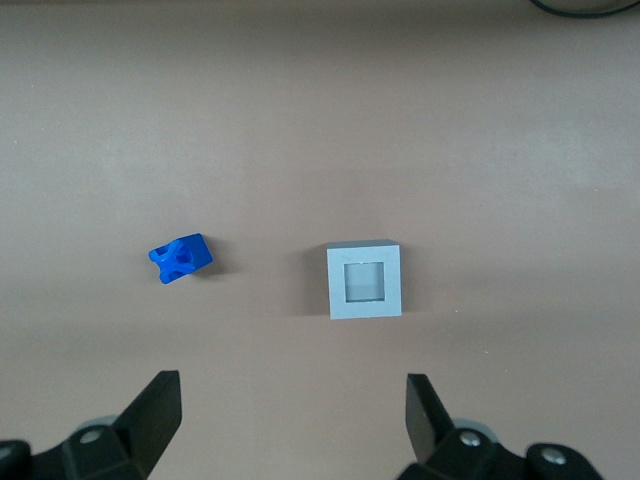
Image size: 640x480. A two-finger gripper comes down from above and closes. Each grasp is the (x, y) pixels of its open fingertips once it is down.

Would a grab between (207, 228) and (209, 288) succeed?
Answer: No

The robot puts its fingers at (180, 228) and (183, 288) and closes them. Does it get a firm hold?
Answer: Yes

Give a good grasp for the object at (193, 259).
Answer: [[164, 235], [187, 283]]

